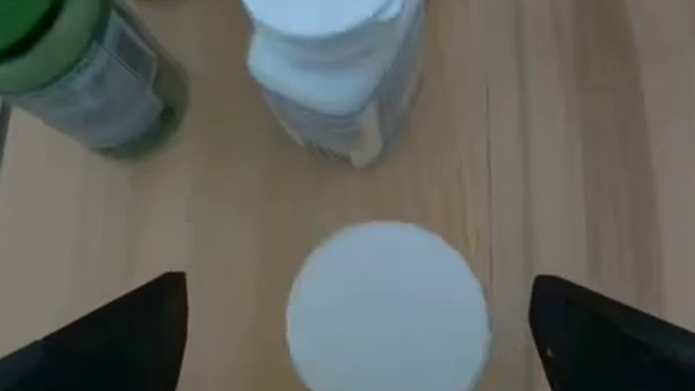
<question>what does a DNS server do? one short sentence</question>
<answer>It translates domain names into IP addresses.</answer>
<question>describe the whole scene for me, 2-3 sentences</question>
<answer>A wrist or gripper camera looks down at a light wood-grain surface, with a dark gripper finger at each side of the frame. A round white top sits between the fingers, with a white-capped bottle beyond it and a green-topped container at the upper left. The image is somewhat blurry and the top objects are cut off by the frame.</answer>
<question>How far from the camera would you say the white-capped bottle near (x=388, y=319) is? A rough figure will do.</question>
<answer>122 millimetres</answer>
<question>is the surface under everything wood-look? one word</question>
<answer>Yes</answer>
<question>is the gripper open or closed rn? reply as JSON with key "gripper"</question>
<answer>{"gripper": "open"}</answer>
